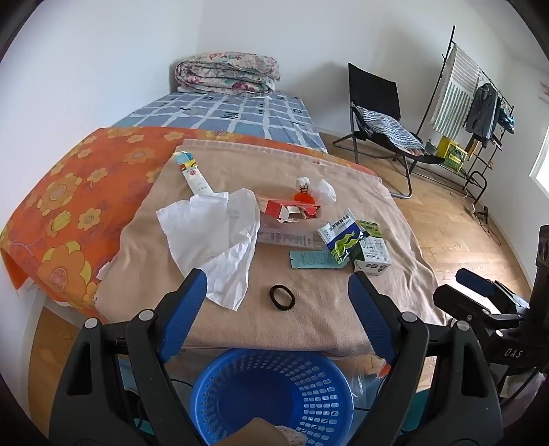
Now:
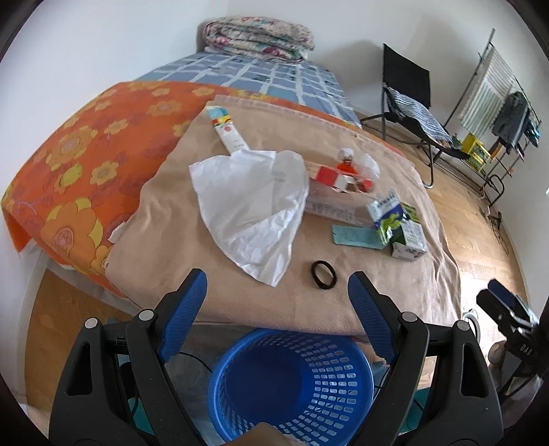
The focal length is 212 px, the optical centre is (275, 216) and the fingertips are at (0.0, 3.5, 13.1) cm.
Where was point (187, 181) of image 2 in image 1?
[157, 225]
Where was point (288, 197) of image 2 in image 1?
[242, 232]
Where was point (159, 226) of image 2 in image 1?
[137, 264]
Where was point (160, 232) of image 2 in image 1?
[138, 269]
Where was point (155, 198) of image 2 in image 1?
[133, 240]
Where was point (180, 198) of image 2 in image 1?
[152, 240]
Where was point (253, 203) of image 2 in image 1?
[212, 240]
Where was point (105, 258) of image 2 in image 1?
[94, 293]
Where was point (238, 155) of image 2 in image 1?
[196, 200]
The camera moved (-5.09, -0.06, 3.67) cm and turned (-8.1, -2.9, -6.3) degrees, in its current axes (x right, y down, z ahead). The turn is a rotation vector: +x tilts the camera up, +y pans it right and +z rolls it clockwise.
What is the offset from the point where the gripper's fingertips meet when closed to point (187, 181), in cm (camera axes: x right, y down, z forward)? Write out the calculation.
Match in image 1: (157, 225)
Lens distortion: too large to triangulate
Estimated depth: about 30.5 cm
Right of the camera: about -13.6 cm
Down from the camera: about -5.4 cm
From the fingertips = (right, down, depth) - fingertips = (-13.6, -5.4, 30.5) - (0.0, 3.5, 13.1) = (-13.6, -8.9, 17.4) cm
Between the fingers? no
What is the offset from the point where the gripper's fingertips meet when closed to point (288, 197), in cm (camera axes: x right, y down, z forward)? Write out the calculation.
Match in image 1: (242, 232)
Lens distortion: small
Corrected for the turn = (242, 232) rotated by (8.1, 2.9, 6.3) degrees = (253, 199)
Shift in x = 253 - 288 = -35 px
Pixels from centre = 253 - 275 = -22 px
Depth = (focal length * move right - pixels from centre * move ahead) / shift = (212 * (-5.09) - (-22) * 3.67) / (-35) = (-1079.08 - (-80.74)) / (-35) = -998.34 / (-35) = 28.5 cm
Right of the camera = (x - centre x) * depth / focal length = (288 - 275) * 28.5 / 212 = 1.7 cm
Down from the camera = (y - centre y) * depth / focal length = (197 - 216) * 28.5 / 212 = -2.6 cm
From the fingertips = (right, down, depth) - fingertips = (1.7, -2.6, 28.5) - (0.0, 3.5, 13.1) = (1.7, -6.1, 15.4) cm
Between the fingers? no
